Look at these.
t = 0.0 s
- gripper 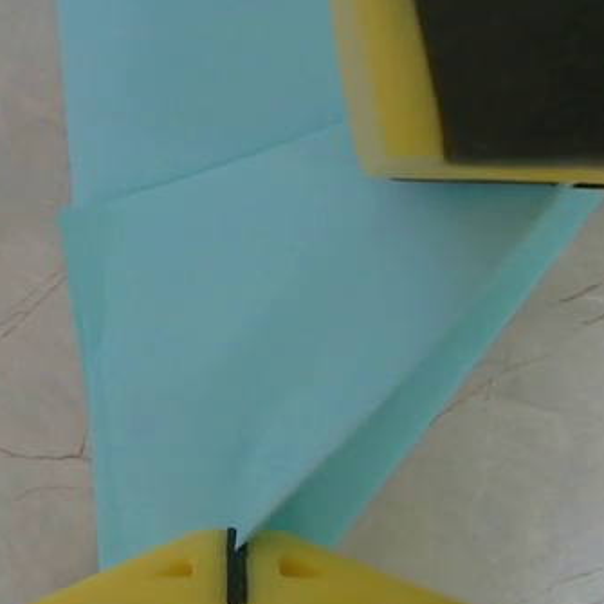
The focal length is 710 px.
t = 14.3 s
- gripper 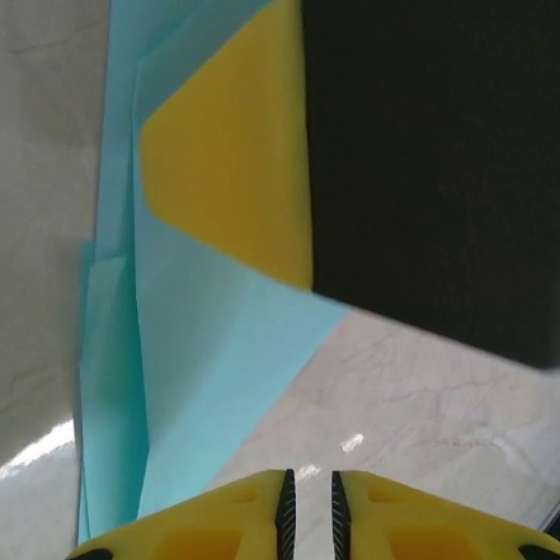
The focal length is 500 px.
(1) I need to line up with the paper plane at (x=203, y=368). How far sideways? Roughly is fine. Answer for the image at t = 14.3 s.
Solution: It's 1 in to the left.
